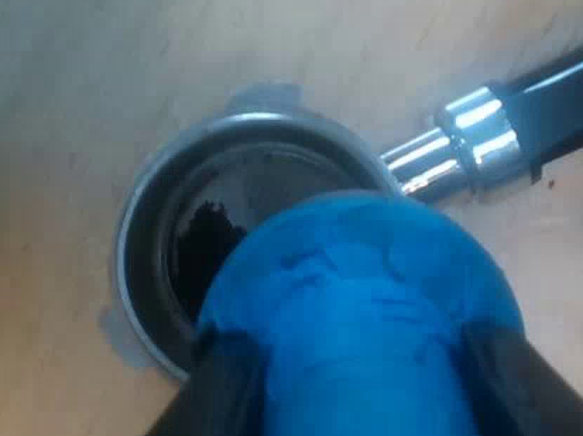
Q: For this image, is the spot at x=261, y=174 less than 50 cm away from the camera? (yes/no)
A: Yes.
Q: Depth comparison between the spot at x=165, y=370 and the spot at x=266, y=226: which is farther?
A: spot at x=165, y=370
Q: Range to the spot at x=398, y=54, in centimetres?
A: 21.1
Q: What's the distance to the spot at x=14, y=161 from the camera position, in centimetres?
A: 20.4
